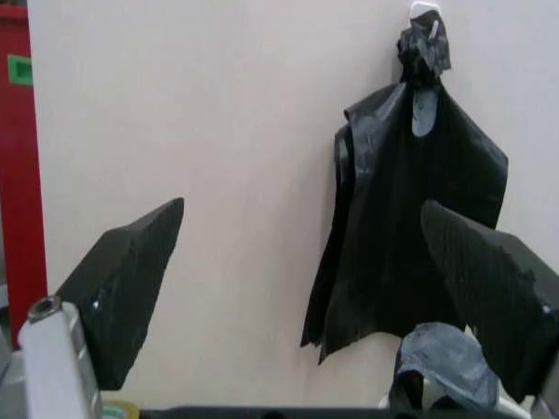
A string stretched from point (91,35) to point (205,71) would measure 17 cm.
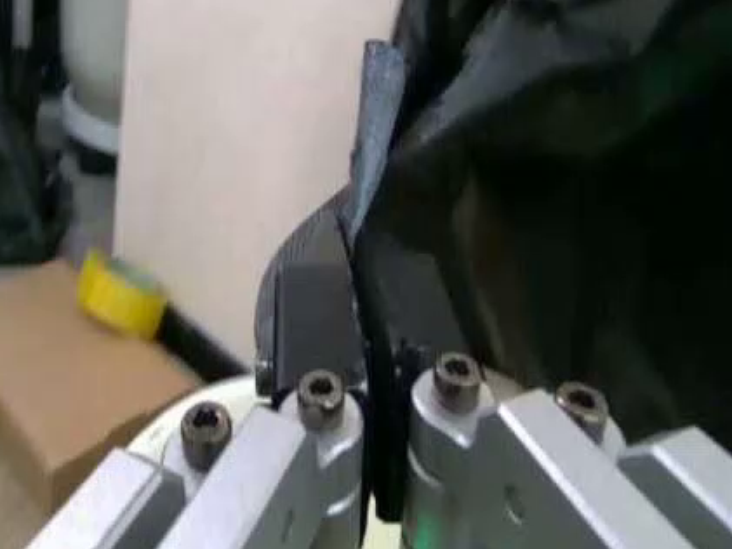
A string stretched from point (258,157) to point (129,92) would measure 25 cm.
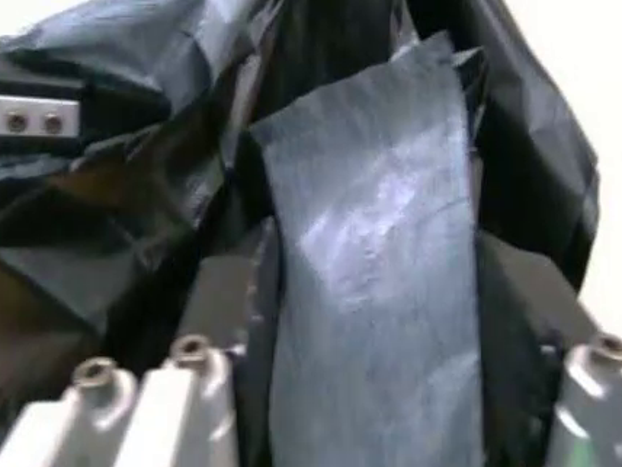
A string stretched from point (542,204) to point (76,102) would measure 22 cm.
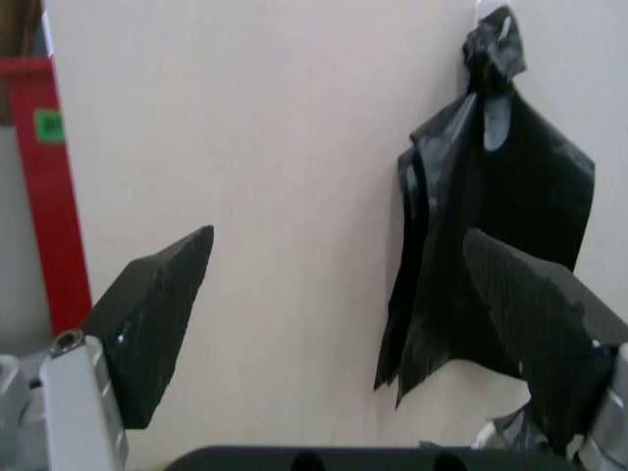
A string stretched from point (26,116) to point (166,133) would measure 32 cm.
